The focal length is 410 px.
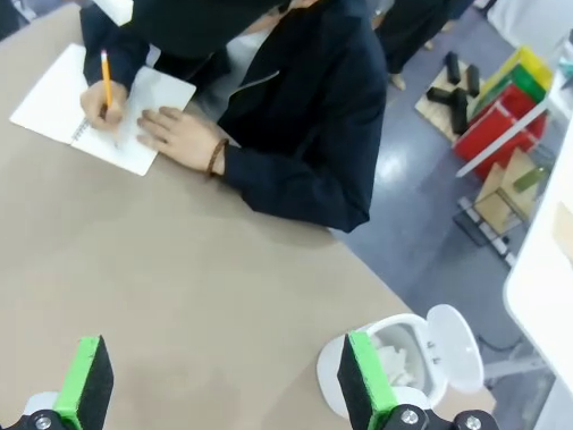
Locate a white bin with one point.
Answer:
(329, 381)

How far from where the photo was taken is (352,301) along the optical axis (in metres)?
0.641

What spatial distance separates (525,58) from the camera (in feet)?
7.043

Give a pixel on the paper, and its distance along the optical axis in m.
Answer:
[396, 357], 0.559 m

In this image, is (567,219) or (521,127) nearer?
(567,219)

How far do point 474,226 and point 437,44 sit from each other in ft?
4.529

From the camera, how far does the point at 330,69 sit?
23.57 inches

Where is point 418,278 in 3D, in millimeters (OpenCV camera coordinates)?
(587, 274, 1757)

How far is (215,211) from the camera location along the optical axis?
2.087ft

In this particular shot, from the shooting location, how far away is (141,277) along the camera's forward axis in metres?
0.562

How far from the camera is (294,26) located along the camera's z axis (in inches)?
23.24

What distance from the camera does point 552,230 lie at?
88.4 cm

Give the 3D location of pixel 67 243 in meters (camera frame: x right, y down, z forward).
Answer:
(-0.322, 0.038, 0.548)

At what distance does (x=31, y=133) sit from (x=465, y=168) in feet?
6.474

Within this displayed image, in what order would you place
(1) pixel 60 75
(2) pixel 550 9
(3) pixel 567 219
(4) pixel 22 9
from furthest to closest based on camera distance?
(2) pixel 550 9, (4) pixel 22 9, (3) pixel 567 219, (1) pixel 60 75

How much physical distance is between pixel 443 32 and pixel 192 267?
2841 mm

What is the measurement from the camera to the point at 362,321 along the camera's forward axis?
633 mm

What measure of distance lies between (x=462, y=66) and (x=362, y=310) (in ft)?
8.227

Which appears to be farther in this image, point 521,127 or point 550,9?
point 550,9
